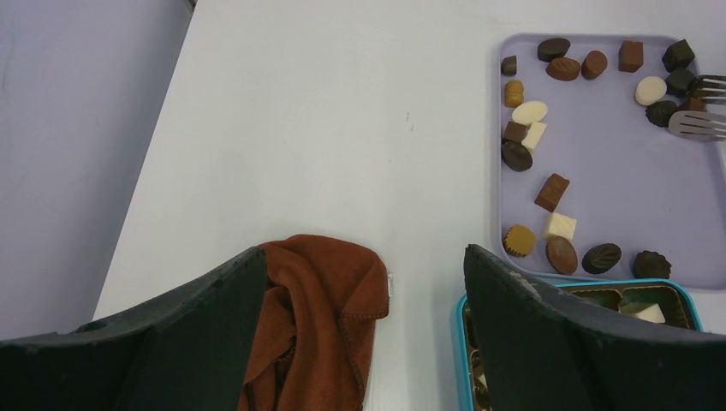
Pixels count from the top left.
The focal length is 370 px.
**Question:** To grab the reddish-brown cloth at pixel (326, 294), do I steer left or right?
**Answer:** left

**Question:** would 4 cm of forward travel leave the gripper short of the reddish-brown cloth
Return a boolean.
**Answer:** true

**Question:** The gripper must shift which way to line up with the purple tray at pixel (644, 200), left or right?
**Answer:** right

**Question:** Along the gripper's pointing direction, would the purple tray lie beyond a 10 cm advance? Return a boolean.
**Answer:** true

